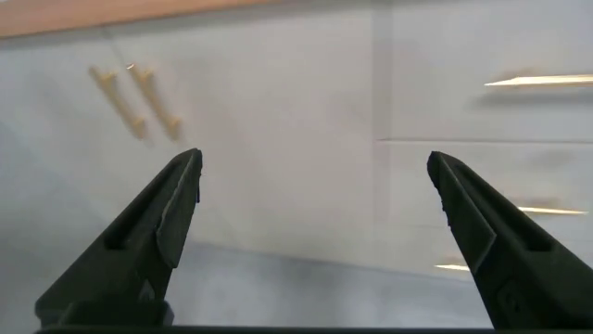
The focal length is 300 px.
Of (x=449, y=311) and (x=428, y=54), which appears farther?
(x=449, y=311)

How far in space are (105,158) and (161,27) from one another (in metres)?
0.414

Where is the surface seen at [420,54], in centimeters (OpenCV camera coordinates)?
(15.5, -13.9, 37.5)

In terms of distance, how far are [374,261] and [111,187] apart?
70.9cm

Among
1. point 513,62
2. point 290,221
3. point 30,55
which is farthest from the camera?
point 290,221

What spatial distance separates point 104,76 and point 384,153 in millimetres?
480

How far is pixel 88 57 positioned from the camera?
1.591ft

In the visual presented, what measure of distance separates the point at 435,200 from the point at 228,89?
1.359 feet

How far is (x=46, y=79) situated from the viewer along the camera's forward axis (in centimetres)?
54.6

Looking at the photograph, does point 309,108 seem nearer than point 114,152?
Yes

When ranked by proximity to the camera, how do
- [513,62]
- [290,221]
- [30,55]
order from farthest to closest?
[290,221], [30,55], [513,62]

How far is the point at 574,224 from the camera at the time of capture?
530 millimetres

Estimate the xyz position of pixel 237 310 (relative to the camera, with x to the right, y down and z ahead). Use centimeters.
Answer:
(-16.7, 41.6, 87.2)

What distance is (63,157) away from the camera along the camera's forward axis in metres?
0.739

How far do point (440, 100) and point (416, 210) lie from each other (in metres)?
0.250

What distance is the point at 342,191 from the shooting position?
59.4 centimetres

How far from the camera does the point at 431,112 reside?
0.429m

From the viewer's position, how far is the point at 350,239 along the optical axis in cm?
71.5

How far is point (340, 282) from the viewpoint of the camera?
868 mm

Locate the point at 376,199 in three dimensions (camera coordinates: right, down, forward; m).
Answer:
(0.158, 0.063, 0.589)

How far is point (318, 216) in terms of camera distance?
67.2 centimetres

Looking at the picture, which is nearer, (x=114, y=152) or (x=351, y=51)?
(x=351, y=51)

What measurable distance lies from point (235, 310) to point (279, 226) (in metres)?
0.327
